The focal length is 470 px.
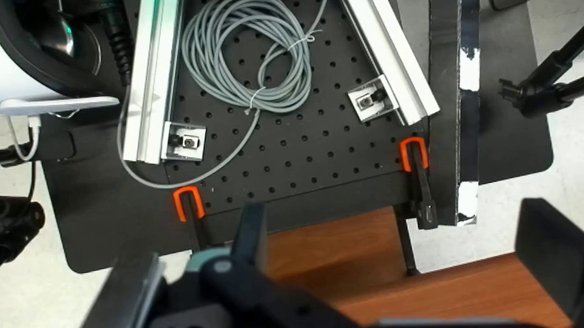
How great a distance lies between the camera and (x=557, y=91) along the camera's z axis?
17.07 inches

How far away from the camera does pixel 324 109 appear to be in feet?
1.809

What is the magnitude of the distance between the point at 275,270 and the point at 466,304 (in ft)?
2.516

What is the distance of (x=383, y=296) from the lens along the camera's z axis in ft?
1.720

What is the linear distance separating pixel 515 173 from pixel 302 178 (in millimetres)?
262

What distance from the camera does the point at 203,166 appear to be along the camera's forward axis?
1.840 feet

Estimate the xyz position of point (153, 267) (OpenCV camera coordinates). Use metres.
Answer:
(-0.033, 0.025, 0.113)

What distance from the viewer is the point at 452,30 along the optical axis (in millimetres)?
530

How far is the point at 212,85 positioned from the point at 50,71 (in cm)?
17.6

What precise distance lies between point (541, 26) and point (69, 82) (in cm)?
120.6

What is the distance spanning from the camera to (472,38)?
1.757ft

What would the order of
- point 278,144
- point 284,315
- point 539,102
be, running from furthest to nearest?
point 278,144
point 539,102
point 284,315

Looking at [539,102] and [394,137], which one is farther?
[394,137]

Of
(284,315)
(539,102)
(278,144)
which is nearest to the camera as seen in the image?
(284,315)

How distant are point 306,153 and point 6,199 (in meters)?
0.325

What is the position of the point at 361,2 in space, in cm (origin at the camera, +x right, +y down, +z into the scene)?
(7.9, -18.2, 52.2)

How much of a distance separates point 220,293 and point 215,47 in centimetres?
47.2

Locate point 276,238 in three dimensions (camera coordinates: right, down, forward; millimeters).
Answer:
(-41, 199, 1243)

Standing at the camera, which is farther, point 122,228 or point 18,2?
point 122,228

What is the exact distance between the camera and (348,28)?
1.788 feet

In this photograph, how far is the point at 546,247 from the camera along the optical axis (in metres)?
0.135

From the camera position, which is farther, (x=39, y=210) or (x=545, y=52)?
(x=545, y=52)

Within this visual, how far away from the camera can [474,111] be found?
54.4 cm
